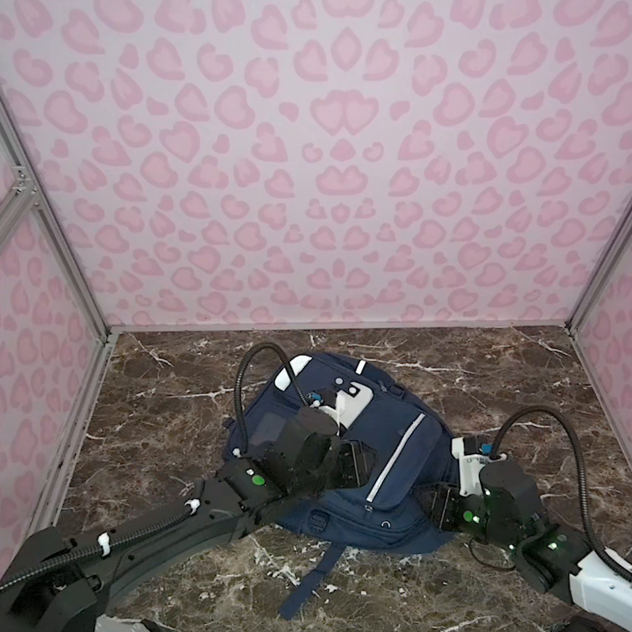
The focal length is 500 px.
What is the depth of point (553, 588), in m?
0.605
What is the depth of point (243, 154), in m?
0.943
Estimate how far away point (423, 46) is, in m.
0.813
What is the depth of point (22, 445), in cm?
96.2
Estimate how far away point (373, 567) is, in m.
0.863
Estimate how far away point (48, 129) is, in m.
0.894
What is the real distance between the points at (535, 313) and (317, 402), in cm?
80.7
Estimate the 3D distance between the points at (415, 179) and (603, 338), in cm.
60.5
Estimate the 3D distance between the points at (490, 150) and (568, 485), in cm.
65.8
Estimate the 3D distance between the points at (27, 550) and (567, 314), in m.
1.250
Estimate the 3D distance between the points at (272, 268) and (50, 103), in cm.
51.4
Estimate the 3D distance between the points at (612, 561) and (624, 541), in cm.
40.2
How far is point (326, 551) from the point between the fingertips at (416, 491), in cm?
19.5
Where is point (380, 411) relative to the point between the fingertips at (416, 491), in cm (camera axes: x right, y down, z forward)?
-4.0, -12.2, 15.0
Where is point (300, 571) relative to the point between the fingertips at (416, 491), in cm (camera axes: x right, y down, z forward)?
-19.5, 14.4, 2.2
